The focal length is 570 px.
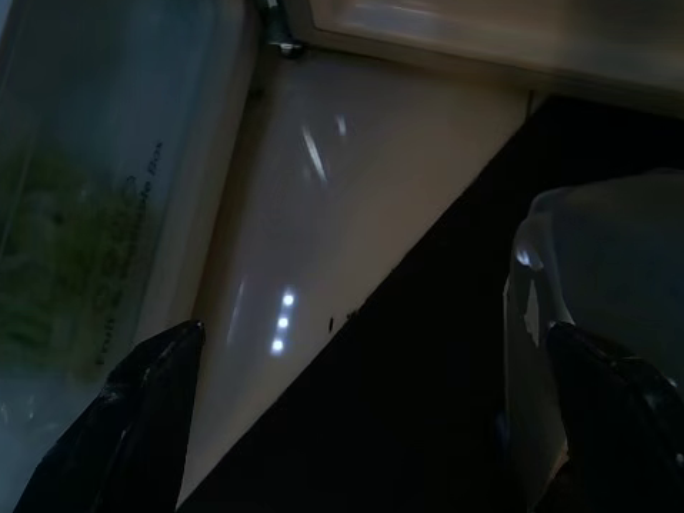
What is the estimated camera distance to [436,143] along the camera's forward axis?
513 millimetres

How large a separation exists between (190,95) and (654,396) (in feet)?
1.462

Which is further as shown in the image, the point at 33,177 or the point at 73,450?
the point at 33,177

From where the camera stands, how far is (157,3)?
0.407 meters

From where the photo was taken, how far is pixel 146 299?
0.447 meters

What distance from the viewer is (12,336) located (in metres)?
0.325

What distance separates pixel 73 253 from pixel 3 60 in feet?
0.435

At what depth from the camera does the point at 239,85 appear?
514mm

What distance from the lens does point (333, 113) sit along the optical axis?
1.692 ft

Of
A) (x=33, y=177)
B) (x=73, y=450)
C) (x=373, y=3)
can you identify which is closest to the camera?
(x=73, y=450)

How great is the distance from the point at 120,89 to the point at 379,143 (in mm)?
222

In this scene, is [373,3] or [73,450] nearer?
[73,450]

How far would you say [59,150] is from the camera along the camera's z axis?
340 mm

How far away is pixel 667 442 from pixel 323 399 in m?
0.397

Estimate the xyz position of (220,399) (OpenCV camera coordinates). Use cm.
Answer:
(-10.0, 11.8, 46.6)

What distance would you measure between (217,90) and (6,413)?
0.304m

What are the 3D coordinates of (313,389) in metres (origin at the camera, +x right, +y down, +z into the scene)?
(-0.023, 0.108, 0.459)

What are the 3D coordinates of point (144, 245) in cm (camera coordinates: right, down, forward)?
(-15.1, -0.9, 43.6)

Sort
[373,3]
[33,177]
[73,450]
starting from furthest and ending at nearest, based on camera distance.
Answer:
[373,3] > [33,177] > [73,450]

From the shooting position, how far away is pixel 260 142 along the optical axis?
0.508m

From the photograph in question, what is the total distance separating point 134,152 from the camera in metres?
0.410

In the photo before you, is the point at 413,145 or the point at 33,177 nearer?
the point at 33,177

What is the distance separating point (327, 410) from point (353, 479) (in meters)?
0.056
